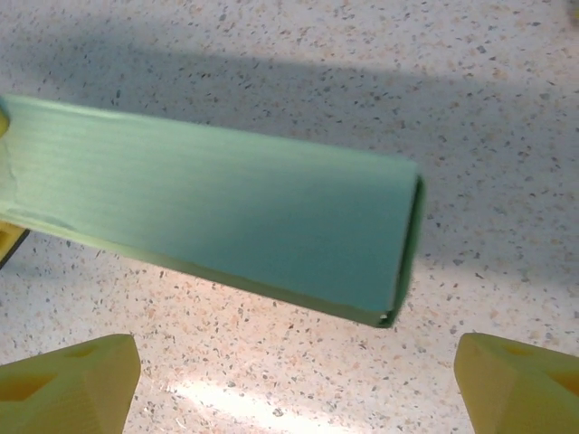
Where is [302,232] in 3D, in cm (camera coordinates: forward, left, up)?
(9.9, -0.3, -0.3)

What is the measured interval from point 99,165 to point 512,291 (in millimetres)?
188

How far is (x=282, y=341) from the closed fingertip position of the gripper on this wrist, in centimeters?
10.8

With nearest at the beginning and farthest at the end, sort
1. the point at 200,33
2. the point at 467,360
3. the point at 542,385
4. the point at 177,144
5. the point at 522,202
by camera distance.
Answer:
the point at 542,385 < the point at 467,360 < the point at 177,144 < the point at 522,202 < the point at 200,33

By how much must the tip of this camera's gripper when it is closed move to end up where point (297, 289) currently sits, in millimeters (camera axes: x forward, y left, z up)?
(4, 0, 16)

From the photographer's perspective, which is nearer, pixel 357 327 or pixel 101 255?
pixel 357 327

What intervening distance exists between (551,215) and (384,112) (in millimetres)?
98

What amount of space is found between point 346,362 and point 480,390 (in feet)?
0.367

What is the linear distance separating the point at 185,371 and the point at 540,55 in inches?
10.20

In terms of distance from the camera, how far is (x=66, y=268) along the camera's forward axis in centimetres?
23.2

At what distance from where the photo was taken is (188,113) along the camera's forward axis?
0.730ft

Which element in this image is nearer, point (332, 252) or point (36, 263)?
point (332, 252)

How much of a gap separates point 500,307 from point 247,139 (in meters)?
0.151

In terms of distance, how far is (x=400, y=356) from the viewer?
0.182 meters

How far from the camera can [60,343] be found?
0.748 feet

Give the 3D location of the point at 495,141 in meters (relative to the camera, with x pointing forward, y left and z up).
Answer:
(0.181, -0.105, 0.041)

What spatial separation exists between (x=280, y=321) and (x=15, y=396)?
137mm

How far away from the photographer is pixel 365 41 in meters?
0.201

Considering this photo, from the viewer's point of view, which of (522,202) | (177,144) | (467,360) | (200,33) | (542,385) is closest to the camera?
(542,385)

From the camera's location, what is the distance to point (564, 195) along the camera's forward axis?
0.172m

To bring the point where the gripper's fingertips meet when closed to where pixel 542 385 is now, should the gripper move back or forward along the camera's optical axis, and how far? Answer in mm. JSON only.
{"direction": "back", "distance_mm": 29}

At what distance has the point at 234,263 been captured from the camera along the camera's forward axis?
101mm

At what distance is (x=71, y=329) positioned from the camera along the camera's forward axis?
0.227 metres

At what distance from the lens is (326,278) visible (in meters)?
0.096

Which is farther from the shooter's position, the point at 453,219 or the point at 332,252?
the point at 453,219

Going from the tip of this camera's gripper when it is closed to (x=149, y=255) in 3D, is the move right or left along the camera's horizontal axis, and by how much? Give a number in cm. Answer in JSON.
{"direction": "left", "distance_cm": 4.4}

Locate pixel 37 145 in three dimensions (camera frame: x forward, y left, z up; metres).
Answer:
(0.119, 0.086, 0.026)
